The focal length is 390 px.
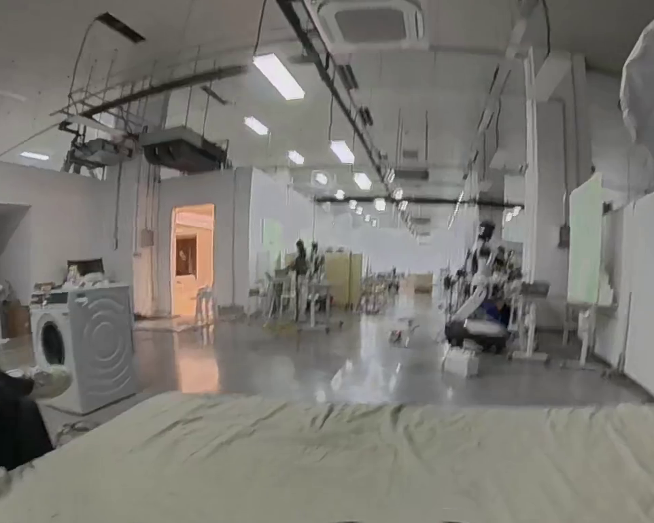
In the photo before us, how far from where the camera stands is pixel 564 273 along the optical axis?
17.201 feet

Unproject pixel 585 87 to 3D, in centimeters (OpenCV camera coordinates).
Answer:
(412.3, -328.7, 533.0)

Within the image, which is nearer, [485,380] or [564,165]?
[485,380]

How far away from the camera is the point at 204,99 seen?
7475 millimetres

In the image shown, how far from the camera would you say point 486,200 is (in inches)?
290.08

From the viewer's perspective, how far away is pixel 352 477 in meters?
0.686

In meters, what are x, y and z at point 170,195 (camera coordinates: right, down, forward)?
(-3.297, -1.509, 7.929)

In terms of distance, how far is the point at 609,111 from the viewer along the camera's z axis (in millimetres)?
5541

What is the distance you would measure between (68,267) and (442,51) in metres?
7.568

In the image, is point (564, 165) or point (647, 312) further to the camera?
point (564, 165)

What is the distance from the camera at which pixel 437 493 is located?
60.2 centimetres

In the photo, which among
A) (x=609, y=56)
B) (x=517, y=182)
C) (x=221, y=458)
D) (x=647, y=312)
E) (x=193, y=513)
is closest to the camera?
(x=193, y=513)

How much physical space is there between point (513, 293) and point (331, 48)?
10.994 ft

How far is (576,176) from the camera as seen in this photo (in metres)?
5.390

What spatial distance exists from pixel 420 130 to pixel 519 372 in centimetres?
642.3

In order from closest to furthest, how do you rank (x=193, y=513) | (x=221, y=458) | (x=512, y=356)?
(x=193, y=513)
(x=221, y=458)
(x=512, y=356)

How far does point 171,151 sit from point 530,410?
286.27 inches

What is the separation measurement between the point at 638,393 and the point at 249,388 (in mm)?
3345

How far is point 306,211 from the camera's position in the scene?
8.589 meters

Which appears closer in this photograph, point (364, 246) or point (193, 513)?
point (193, 513)

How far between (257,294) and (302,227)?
1.976 meters

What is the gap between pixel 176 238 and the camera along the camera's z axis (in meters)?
7.876

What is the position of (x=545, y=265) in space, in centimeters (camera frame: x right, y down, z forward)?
(334.0, -7.4, 538.0)
